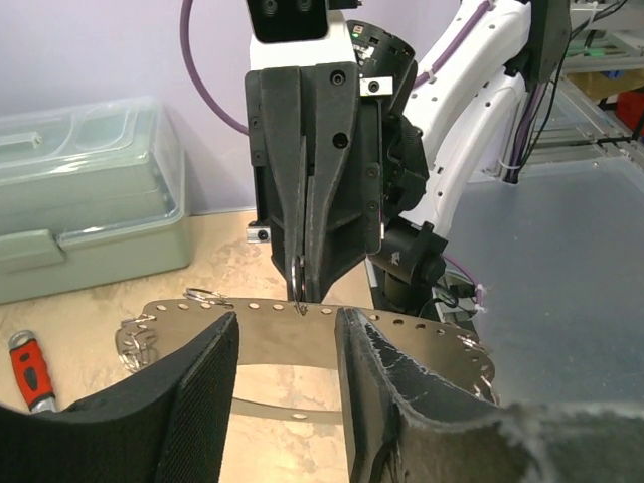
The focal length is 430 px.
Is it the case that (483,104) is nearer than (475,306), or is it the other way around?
(483,104)

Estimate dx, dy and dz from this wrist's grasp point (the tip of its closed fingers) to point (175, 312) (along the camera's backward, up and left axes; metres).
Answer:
(-0.032, -0.004, 0.052)

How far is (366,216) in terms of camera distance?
0.762 feet

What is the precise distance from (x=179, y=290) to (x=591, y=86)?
123.2 centimetres

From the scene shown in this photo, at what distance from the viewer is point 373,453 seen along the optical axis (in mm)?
83

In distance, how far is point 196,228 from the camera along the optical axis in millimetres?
756

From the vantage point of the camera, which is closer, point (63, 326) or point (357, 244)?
point (357, 244)

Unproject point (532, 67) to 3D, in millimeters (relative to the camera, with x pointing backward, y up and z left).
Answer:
(-455, 182, -221)

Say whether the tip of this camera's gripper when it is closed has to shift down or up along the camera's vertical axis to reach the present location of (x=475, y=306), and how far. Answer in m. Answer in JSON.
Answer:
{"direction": "down", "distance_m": 0.064}

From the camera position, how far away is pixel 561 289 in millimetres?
614

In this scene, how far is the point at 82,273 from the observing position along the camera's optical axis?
62.5 centimetres

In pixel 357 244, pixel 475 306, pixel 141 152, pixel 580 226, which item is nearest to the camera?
pixel 357 244

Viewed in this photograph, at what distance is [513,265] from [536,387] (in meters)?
0.202

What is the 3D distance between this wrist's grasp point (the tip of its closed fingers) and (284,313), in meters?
0.018

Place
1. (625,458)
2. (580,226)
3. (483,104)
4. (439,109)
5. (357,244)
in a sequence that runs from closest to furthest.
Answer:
(625,458) → (357,244) → (439,109) → (483,104) → (580,226)

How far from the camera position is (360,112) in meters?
0.225

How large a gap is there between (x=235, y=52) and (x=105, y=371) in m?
0.495

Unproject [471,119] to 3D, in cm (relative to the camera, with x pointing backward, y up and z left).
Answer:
(-47.5, 13.4, -16.4)

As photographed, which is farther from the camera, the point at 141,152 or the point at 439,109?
the point at 141,152

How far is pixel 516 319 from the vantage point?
0.581 metres

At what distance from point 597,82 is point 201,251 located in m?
1.189

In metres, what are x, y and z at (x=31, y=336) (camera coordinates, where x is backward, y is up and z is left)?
(-0.593, -0.133, 0.406)

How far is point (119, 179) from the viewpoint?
555 millimetres

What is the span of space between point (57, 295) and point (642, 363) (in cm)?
80.9

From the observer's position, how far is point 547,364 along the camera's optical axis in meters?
0.528

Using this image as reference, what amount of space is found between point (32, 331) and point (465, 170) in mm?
623

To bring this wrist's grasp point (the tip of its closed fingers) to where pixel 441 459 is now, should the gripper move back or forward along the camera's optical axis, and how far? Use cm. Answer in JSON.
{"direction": "back", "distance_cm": 10.0}
